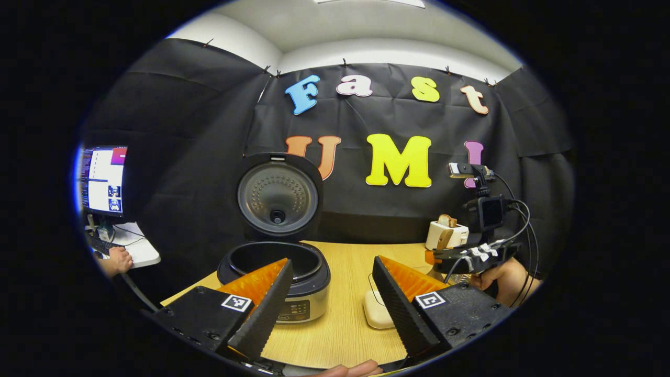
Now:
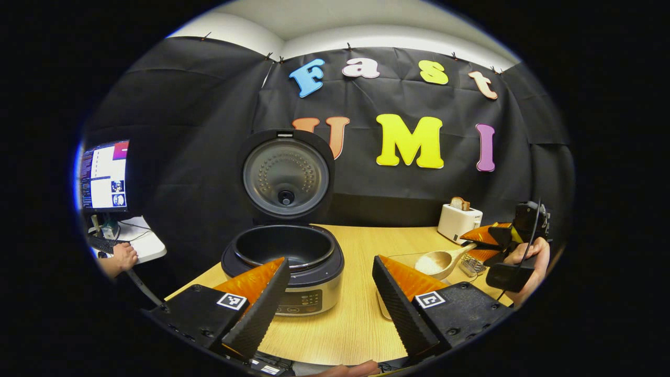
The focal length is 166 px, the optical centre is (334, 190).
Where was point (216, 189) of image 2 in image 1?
[209, 202]
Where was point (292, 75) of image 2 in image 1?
[287, 91]
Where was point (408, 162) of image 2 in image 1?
[396, 182]
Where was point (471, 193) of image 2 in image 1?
[458, 211]
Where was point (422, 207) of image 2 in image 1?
[410, 225]
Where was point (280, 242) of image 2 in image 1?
[271, 257]
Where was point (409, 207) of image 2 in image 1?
[396, 224]
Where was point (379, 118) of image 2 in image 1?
[369, 138]
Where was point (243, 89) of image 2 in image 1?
[240, 104]
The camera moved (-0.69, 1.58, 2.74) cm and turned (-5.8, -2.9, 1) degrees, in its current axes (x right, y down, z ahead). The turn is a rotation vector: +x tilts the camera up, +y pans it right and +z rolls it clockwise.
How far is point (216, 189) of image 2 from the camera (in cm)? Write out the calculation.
Match in image 1: (209, 202)
Lens distortion: too large to triangulate
Depth ≈ 71.0 cm
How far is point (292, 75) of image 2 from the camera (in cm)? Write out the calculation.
Match in image 1: (287, 91)
Lens distortion: too large to triangulate
Depth ≈ 79.9 cm
